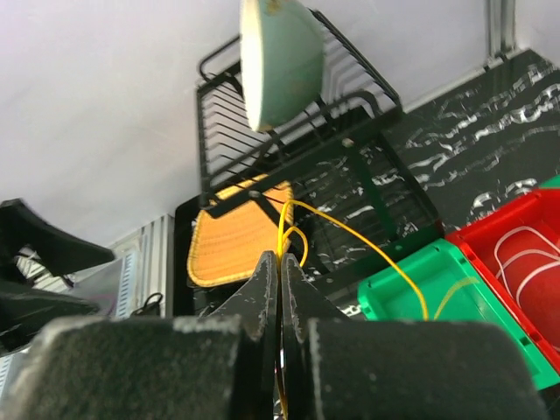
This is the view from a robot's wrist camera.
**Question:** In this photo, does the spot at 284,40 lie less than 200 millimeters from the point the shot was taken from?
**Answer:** no

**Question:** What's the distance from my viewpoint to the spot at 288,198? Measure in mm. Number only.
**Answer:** 555

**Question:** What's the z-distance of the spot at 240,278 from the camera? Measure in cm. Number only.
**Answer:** 51.2

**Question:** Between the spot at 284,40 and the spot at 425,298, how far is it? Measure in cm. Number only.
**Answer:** 33.8

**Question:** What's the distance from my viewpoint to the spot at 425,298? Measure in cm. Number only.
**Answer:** 42.5

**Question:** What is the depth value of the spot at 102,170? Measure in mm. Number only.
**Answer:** 655

